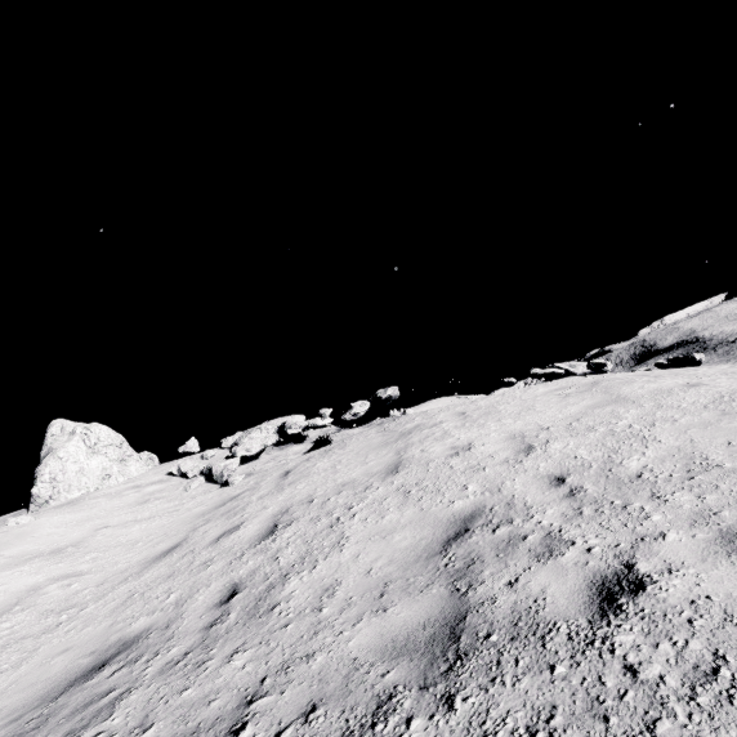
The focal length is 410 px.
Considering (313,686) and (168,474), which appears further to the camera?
(168,474)

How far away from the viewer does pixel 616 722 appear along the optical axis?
174 cm

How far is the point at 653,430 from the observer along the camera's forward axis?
5300 mm

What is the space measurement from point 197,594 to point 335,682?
313 cm

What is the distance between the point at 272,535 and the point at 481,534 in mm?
3267

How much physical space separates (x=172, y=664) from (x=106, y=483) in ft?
32.4

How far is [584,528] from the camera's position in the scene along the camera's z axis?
141 inches

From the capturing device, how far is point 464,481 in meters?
5.58

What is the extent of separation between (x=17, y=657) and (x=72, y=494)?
7515 mm

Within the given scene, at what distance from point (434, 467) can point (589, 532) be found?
3052mm

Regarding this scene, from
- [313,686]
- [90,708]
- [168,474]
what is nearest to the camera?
[313,686]

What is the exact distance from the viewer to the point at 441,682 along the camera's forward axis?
2380 mm

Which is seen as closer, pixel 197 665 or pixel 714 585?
pixel 714 585

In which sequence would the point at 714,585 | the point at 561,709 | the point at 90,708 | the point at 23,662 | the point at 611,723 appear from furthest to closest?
1. the point at 23,662
2. the point at 90,708
3. the point at 714,585
4. the point at 561,709
5. the point at 611,723

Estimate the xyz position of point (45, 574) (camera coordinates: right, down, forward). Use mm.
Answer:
(-5615, 3630, 7308)

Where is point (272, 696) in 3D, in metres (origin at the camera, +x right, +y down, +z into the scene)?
(-0.67, 2.32, 2.86)

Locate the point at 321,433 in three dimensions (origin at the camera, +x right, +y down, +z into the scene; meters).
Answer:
(-1.54, 2.26, 13.82)

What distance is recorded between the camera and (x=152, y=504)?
33.7ft

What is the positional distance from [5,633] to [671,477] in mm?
8598

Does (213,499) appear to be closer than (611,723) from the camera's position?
No

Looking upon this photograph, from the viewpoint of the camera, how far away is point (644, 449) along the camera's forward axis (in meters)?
4.88

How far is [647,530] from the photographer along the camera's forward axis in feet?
10.5

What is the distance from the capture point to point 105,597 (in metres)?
6.16
